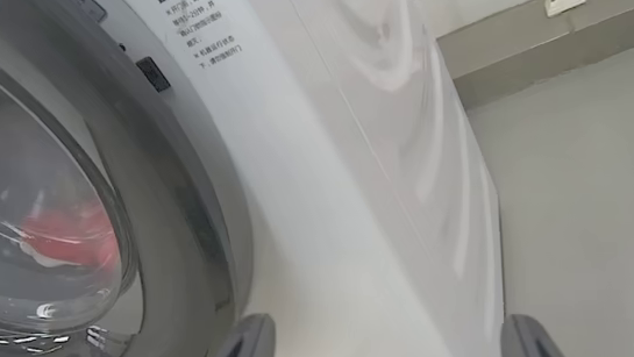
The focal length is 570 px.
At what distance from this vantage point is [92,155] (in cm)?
37.6

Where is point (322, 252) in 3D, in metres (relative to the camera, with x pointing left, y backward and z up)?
(-0.004, -0.423, -0.056)

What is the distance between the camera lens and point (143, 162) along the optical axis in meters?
0.353

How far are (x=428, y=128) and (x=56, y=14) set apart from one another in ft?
1.259

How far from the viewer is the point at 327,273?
0.434 m

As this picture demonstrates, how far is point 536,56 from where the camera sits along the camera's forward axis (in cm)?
113.6

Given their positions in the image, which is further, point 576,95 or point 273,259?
point 576,95

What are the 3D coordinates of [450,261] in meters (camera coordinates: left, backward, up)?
(-0.128, -0.535, -0.079)

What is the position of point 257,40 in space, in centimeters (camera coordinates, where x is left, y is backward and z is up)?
(3.3, -34.7, 7.6)

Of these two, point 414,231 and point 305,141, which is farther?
point 414,231

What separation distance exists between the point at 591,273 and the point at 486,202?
0.173 m

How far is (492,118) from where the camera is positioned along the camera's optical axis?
1.149 metres

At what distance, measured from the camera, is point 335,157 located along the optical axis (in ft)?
1.238

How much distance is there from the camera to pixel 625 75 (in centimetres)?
101.8

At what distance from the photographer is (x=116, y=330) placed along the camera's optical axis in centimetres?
48.7

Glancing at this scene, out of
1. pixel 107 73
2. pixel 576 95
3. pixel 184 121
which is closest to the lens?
pixel 107 73

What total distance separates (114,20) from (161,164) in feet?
0.318

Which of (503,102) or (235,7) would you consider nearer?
(235,7)

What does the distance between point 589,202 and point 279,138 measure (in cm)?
58.5

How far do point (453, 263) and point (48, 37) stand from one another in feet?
1.241

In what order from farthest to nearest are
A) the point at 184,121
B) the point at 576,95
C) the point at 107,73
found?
the point at 576,95 > the point at 184,121 > the point at 107,73

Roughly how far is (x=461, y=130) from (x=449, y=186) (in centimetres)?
17.0

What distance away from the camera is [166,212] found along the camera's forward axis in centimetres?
37.3
